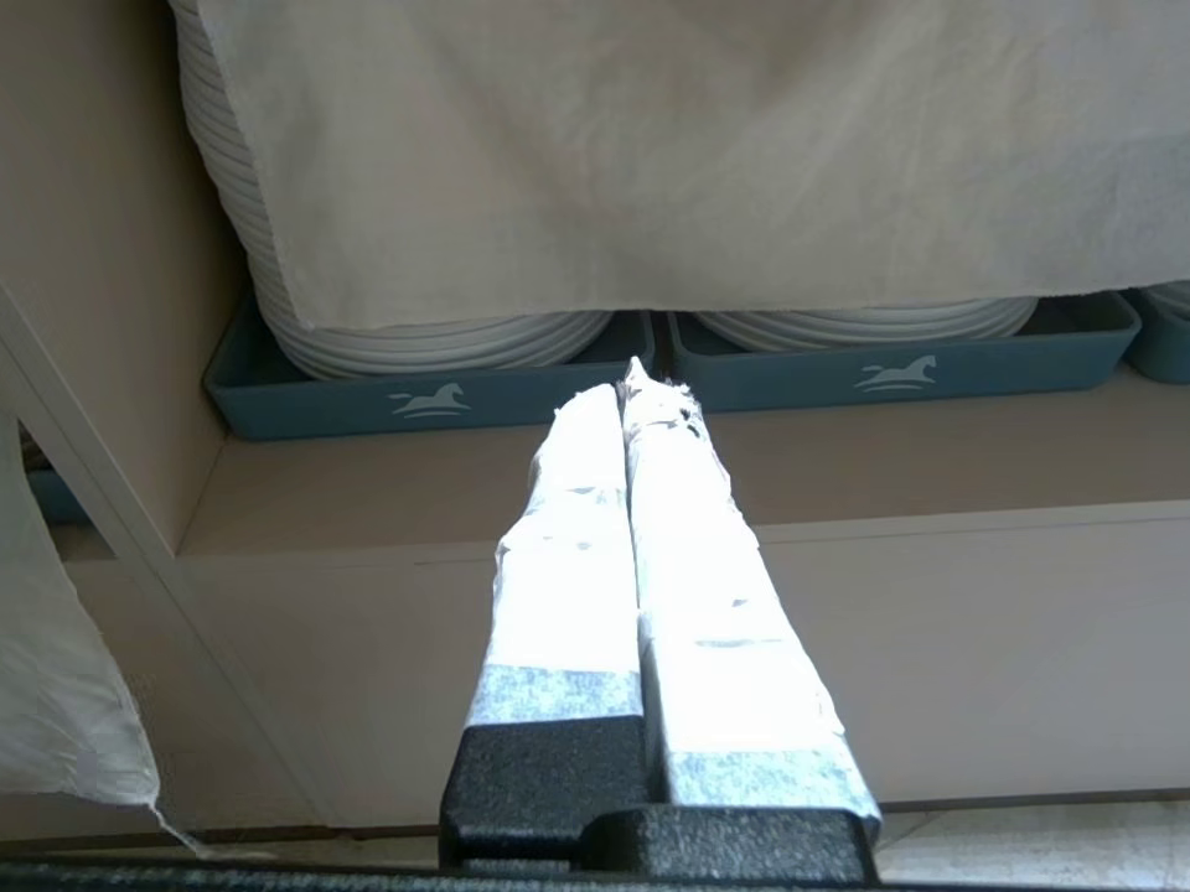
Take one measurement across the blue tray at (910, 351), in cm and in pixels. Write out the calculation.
Actual span ≈ 24.5 cm
Opposite edges: (673, 363), (1131, 341)
Apparent span = √((1131 - 673)² + (363 - 341)²) = 459 px
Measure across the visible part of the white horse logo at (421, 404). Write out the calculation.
Actual span ≈ 3.6 cm
Opposite edges: (393, 410), (455, 398)
Apparent span = √((455 - 393)² + (410 - 398)²) = 63 px
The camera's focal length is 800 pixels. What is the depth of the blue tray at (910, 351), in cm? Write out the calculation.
Depth = focal length · actual span / apparent span = 800 · 24.5 / 459 = 42.7 cm
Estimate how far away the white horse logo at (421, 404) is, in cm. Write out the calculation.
Depth = focal length · actual span / apparent span = 800 · 3.6 / 63 = 45.7 cm
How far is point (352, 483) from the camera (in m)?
0.43
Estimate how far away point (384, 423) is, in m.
0.45
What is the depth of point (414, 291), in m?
0.39
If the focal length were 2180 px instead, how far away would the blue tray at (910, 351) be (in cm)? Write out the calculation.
Depth = focal length · actual span / apparent span = 2180 · 24.5 / 459 = 116.4 cm
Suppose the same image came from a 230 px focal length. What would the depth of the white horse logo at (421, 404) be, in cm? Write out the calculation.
Depth = focal length · actual span / apparent span = 230 · 3.6 / 63 = 13.1 cm
